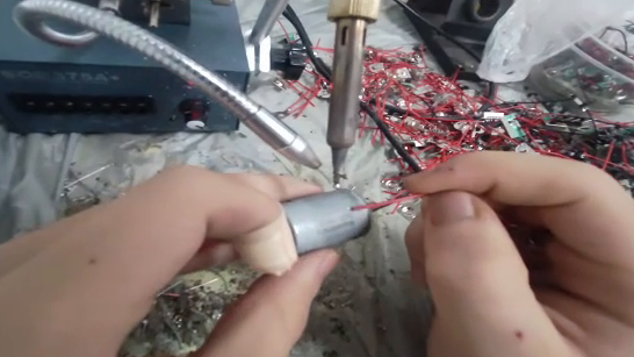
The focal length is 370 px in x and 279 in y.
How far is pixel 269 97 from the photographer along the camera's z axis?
25.1cm

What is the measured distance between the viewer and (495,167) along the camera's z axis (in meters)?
0.101

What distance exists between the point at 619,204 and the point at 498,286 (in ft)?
0.137

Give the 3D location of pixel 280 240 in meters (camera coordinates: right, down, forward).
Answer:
(-0.010, 0.021, 0.099)

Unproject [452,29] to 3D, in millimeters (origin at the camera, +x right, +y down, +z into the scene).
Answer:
(133, -193, 340)

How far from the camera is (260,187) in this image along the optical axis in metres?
0.118

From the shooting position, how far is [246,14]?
1.012 feet

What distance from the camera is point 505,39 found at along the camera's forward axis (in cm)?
28.3

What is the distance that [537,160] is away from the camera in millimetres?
100

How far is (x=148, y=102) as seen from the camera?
0.585 ft

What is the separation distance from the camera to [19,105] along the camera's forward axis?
164 mm

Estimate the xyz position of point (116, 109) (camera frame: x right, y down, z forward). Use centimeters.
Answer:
(-10.1, -4.6, 18.0)

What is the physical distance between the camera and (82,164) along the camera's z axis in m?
0.190
